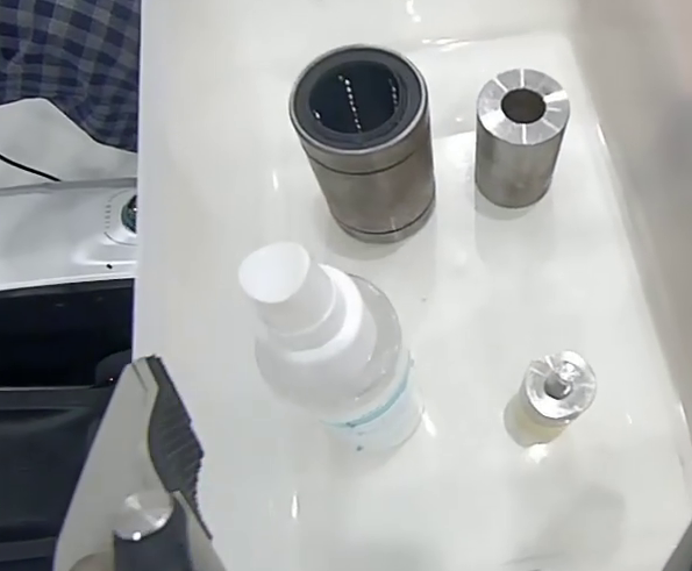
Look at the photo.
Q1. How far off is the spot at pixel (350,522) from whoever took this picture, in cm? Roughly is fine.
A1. roughly 23 centimetres

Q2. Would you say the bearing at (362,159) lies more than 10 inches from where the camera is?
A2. no

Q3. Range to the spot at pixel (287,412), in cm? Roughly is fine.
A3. roughly 25 centimetres

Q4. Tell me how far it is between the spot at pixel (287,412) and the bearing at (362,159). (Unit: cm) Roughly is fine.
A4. roughly 11 centimetres

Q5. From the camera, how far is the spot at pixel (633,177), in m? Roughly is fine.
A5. roughly 0.24 metres

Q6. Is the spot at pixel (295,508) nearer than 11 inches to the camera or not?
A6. yes

